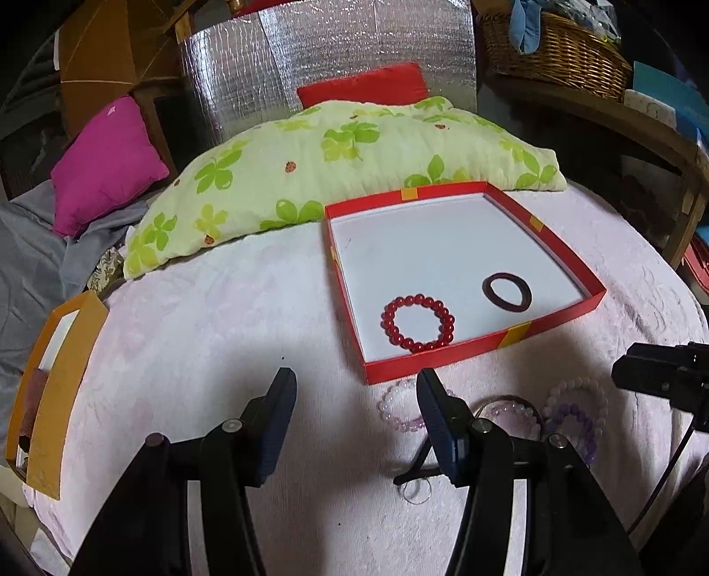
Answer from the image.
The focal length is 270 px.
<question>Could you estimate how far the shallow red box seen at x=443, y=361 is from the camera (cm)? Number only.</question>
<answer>20</answer>
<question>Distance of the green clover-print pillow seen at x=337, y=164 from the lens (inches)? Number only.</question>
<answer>14</answer>
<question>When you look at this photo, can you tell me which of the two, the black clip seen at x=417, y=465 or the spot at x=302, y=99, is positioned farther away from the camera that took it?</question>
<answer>spot at x=302, y=99</answer>
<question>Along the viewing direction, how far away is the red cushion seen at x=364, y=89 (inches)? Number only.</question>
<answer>26</answer>
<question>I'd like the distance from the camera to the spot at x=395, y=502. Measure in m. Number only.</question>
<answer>0.14</answer>
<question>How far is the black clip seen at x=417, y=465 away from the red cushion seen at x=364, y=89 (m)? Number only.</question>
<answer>0.92</answer>
